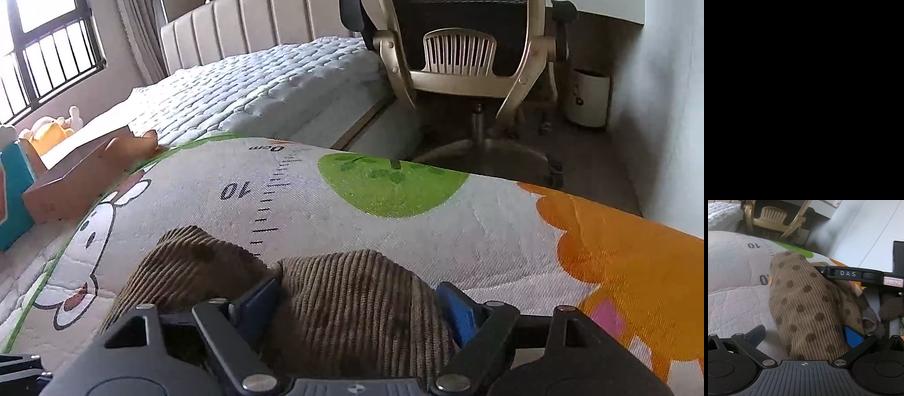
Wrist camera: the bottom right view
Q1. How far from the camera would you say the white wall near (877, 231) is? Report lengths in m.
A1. 0.686m

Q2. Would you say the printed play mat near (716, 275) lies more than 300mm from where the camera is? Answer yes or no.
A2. no

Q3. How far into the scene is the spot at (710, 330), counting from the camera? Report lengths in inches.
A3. 4.3in

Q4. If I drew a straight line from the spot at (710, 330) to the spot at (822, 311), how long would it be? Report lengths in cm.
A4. 14.0cm

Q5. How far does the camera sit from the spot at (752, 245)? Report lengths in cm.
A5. 22.1cm

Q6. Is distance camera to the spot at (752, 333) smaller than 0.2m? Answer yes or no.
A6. yes

